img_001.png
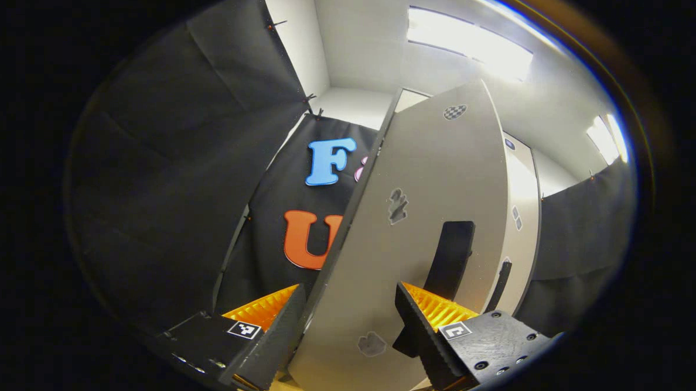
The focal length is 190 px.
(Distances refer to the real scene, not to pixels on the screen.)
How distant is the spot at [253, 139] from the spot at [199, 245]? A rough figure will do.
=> Measured point to point, the spot at [199, 245] and the spot at [253, 139] are 62 cm apart.
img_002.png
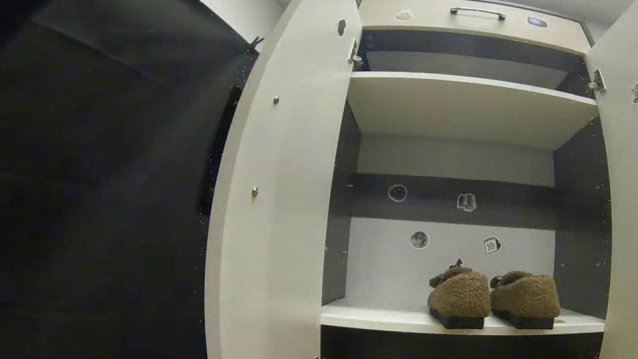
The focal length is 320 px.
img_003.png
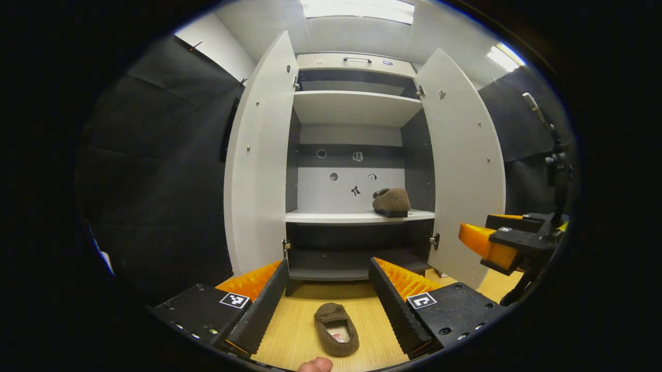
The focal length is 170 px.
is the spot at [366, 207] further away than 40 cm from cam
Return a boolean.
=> true
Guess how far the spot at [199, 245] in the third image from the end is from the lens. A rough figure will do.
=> From the lens, the spot at [199, 245] in the third image from the end is about 61 cm away.
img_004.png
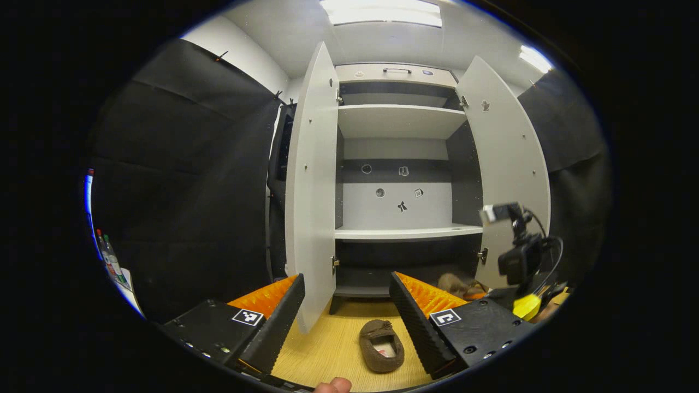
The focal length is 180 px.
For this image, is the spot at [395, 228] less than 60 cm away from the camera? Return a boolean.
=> false
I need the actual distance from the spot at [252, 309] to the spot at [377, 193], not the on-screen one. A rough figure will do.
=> The vector from the spot at [252, 309] to the spot at [377, 193] has a length of 72 cm.
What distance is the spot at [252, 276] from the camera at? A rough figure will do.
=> As far as I can tell, the spot at [252, 276] is 89 cm from the camera.
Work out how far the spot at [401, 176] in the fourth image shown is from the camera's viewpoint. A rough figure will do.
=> The distance between the camera and the spot at [401, 176] in the fourth image shown comes out to 75 cm.
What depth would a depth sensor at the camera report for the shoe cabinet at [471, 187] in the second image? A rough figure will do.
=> In camera coordinates, the shoe cabinet at [471, 187] in the second image has a depth of 69 cm.
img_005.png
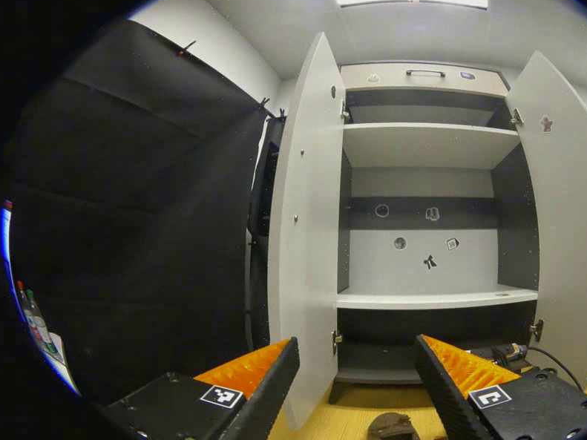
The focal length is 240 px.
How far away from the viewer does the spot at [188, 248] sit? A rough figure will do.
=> The distance from the camera to the spot at [188, 248] is 90 cm.
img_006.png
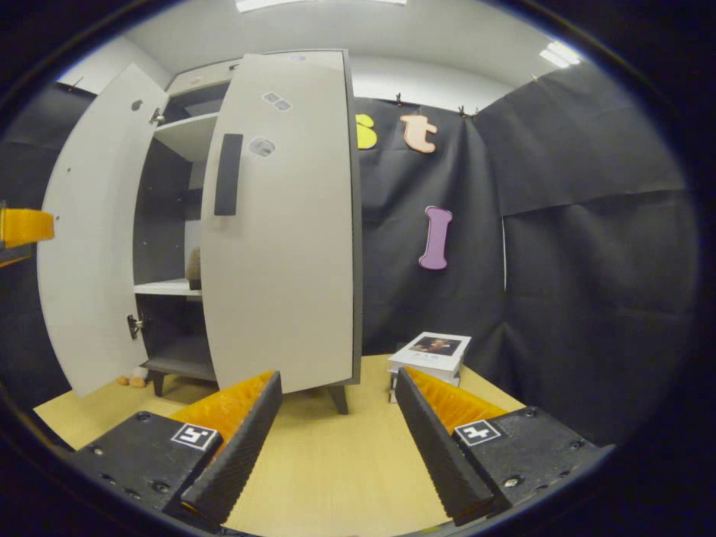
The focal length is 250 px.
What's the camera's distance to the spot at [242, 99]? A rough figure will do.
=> The estimated depth of the spot at [242, 99] from the camera is 31 cm.
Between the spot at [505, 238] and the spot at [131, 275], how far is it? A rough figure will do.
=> Going straight from the spot at [131, 275] to the spot at [505, 238] covers 134 cm.
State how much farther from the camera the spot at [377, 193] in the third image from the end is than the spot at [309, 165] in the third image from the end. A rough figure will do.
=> The depth offset of the spot at [377, 193] in the third image from the end relative to the spot at [309, 165] in the third image from the end is 47 cm.
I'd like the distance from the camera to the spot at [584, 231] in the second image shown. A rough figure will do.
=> The camera depth at the spot at [584, 231] in the second image shown is 43 cm.
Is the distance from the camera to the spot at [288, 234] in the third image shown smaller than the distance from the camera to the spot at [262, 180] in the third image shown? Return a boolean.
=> false
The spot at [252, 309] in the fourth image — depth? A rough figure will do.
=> The spot at [252, 309] in the fourth image sits 8 cm from the camera.
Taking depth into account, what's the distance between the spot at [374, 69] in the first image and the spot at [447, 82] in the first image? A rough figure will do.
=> The real-world distance between the spot at [374, 69] in the first image and the spot at [447, 82] in the first image is approximately 88 cm.
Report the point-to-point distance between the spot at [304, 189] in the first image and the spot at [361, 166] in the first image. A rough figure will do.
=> Taking depth into account, the spot at [304, 189] in the first image and the spot at [361, 166] in the first image are 36 cm apart.
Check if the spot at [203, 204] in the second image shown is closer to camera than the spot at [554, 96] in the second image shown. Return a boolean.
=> false
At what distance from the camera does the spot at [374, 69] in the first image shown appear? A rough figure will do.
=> The distance from the camera to the spot at [374, 69] in the first image shown is 176 cm.
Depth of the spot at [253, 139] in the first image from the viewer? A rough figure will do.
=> The picture puts the spot at [253, 139] in the first image at a depth of 80 cm.
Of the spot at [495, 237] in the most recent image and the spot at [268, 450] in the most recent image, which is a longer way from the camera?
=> Ranking the spot at [495, 237] in the most recent image and the spot at [268, 450] in the most recent image by depth, the farther comes out as the spot at [495, 237] in the most recent image.
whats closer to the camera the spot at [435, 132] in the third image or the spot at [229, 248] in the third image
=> Of the spot at [435, 132] in the third image and the spot at [229, 248] in the third image, the shallower in depth is the spot at [229, 248] in the third image.
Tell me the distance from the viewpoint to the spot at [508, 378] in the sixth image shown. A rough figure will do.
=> Along the camera's viewing axis, the spot at [508, 378] in the sixth image shown is 92 cm out.
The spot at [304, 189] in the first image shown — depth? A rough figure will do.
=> The camera is separated from the spot at [304, 189] in the first image shown by 101 cm.
